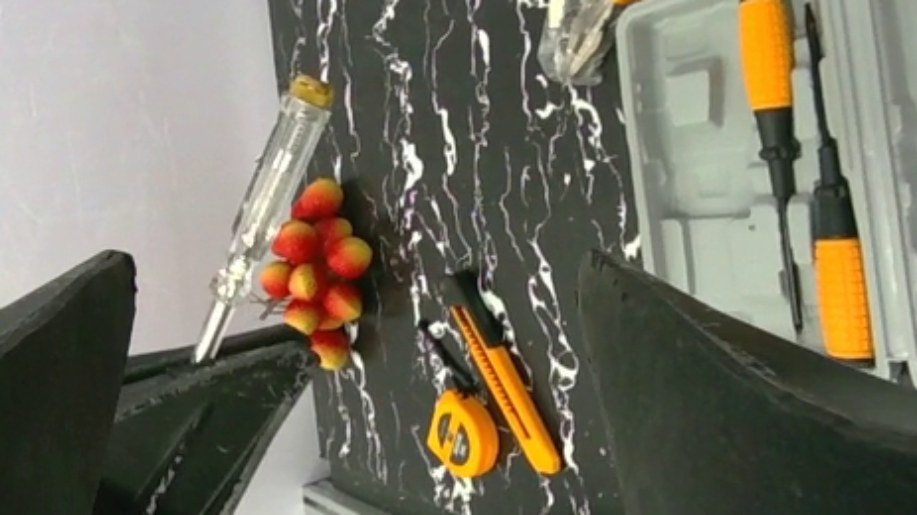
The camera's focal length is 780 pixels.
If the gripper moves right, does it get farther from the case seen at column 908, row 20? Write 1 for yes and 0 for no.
0
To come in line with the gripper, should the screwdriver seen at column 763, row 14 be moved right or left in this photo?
Left.
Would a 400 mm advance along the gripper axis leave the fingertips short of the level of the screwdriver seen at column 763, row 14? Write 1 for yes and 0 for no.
0
